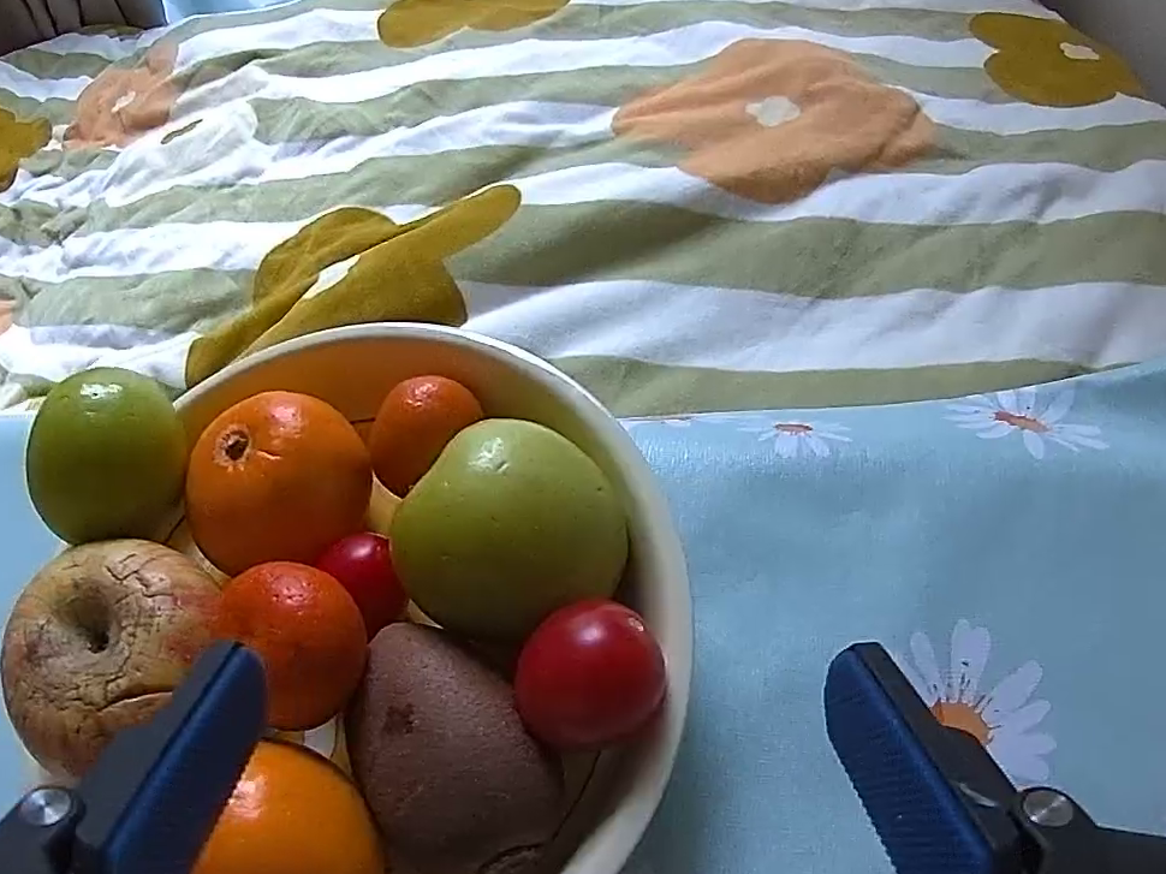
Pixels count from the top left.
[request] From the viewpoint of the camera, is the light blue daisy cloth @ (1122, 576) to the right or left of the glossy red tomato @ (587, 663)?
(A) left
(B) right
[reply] B
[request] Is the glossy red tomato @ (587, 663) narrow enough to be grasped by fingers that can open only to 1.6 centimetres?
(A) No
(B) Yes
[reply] A
